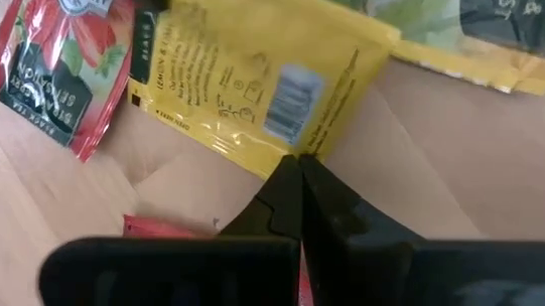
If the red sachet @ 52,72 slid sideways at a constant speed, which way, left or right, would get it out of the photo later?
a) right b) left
a) right

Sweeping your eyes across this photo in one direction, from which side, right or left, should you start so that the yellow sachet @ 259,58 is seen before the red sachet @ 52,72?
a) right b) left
a) right

